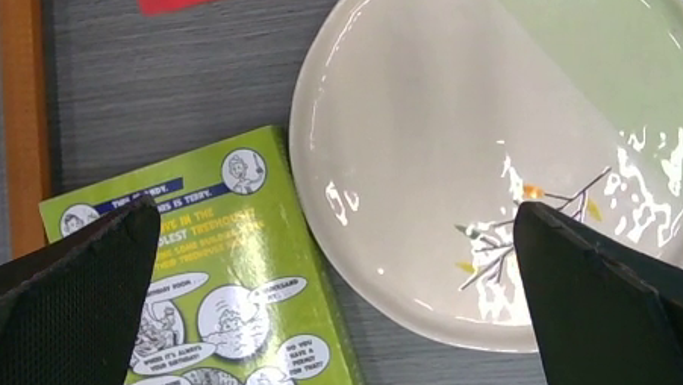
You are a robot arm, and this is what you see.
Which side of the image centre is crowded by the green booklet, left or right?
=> left
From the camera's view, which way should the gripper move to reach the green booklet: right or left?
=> left
